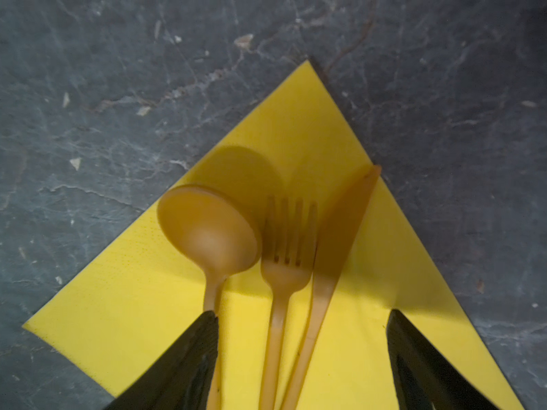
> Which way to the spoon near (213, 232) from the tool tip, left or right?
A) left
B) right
A) left
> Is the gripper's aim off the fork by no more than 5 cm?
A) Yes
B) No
A) Yes
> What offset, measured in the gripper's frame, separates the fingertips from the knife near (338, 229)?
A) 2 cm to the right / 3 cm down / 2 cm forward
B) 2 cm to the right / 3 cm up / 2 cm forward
B) 2 cm to the right / 3 cm up / 2 cm forward
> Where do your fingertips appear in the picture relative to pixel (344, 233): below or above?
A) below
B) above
A) below
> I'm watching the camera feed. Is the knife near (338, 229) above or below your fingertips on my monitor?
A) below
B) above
B) above
